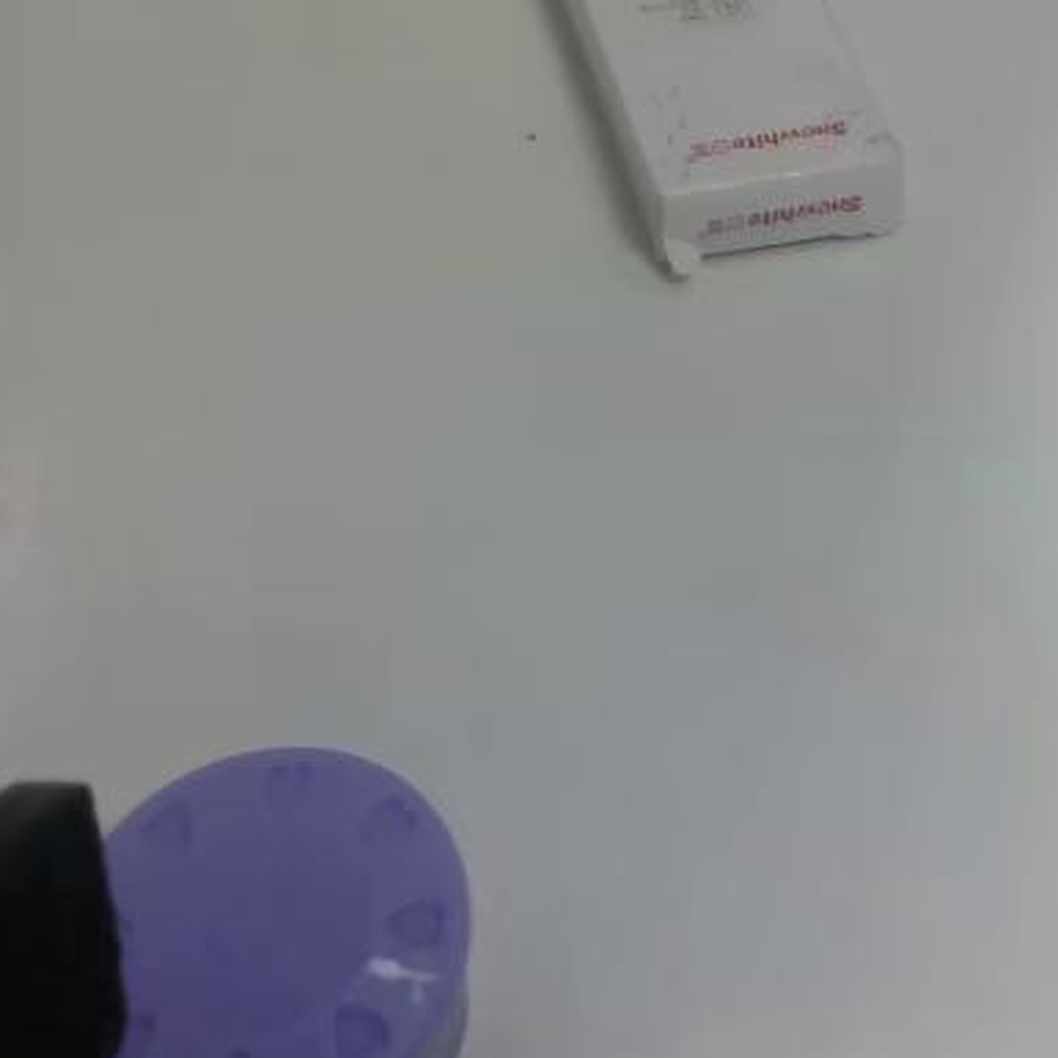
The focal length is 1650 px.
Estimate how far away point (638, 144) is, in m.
0.486
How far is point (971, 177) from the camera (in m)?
0.527
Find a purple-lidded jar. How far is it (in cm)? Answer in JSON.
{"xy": [284, 932], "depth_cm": 31.3}
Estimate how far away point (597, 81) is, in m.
0.512
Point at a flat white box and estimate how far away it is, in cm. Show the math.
Position in the image: (718, 70)
Endpoints: (606, 103), (836, 19)
Span in the image = √((836 − 606)² + (103 − 19)²) = 245 px
True span ≈ 7.9 cm
Depth = focal length × true span / span in the image = 1650 × 7.9 / 245 = 53.2 cm
